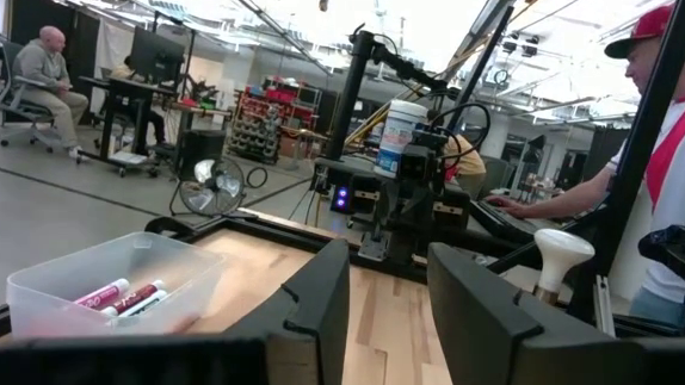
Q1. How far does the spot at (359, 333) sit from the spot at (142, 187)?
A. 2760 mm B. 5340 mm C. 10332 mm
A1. A

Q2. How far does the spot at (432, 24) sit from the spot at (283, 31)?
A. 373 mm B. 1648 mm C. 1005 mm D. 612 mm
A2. B

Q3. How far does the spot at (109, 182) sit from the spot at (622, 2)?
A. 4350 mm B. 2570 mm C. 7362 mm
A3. A

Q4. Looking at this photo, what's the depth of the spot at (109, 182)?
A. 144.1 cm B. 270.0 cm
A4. B

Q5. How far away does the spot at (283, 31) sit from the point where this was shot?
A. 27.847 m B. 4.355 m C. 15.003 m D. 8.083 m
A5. B

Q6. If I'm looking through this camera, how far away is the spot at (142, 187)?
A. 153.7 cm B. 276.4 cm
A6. B

